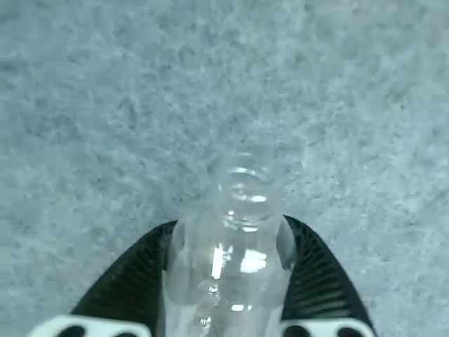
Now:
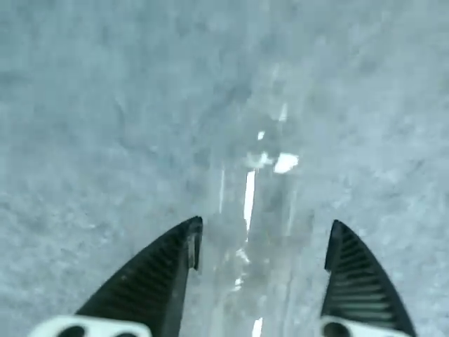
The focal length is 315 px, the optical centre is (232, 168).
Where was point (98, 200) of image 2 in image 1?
[94, 204]
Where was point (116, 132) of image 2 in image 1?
[124, 131]
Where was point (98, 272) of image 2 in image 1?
[84, 283]
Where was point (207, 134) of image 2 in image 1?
[224, 143]
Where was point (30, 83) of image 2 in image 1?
[33, 68]
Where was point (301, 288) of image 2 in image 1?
hidden
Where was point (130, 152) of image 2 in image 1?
[138, 154]
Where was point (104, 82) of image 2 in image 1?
[118, 75]
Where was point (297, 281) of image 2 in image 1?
hidden
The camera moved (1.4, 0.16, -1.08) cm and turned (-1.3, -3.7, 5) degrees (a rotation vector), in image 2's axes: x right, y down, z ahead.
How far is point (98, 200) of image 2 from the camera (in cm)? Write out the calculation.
In image 1: (94, 204)
Lens distortion: small
With the camera's turn undone = (94, 204) rotated by (1.3, 3.7, -5) degrees = (121, 207)
Disparity in x = 121 - 98 = 23 px
Pixels from centre = 121 - 232 = -111 px
Depth = (focal length * move right - pixels from centre * move ahead) / disparity = (315 * 1.4 - (-111) * (-1.08)) / 23 = (441 - 119.88) / 23 = 321.12 / 23 = 14.0 cm
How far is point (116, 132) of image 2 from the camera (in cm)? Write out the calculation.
In image 1: (124, 131)
Lens distortion: small
With the camera's turn undone = (124, 131) rotated by (1.3, 3.7, -5) degrees = (143, 133)
Disparity in x = 143 - 116 = 27 px
Pixels from centre = 143 - 232 = -89 px
Depth = (focal length * move right - pixels from centre * move ahead) / disparity = (315 * 1.4 - (-89) * (-1.08)) / 27 = (441 - 96.12) / 27 = 344.88 / 27 = 12.8 cm
